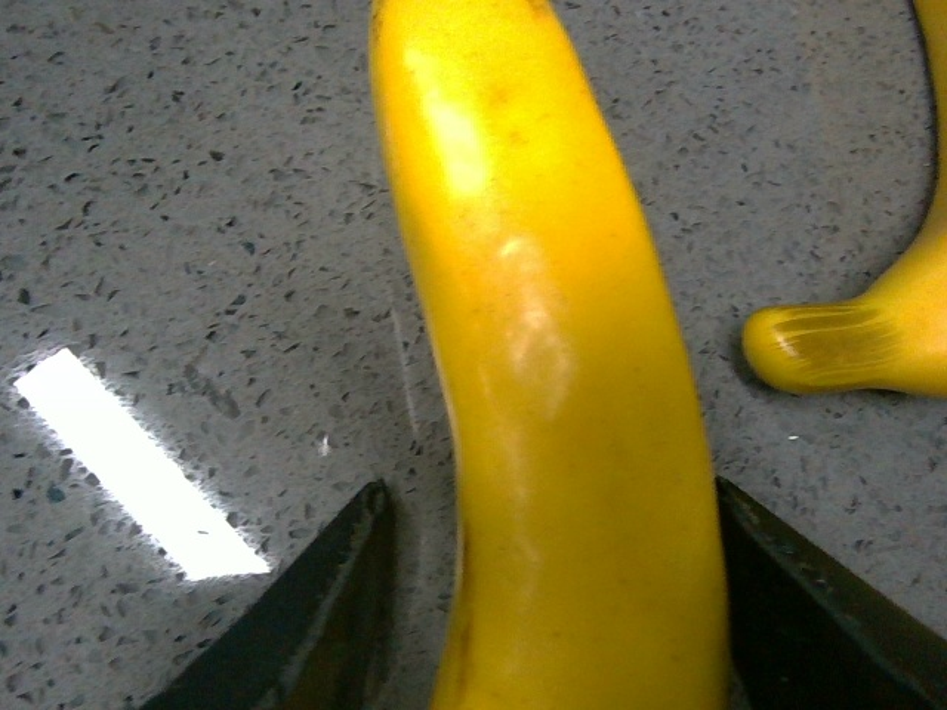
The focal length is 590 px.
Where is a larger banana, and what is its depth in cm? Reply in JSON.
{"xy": [533, 296], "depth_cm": 7.4}
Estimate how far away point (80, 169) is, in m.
0.11
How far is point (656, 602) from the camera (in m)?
0.07
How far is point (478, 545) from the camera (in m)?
0.07
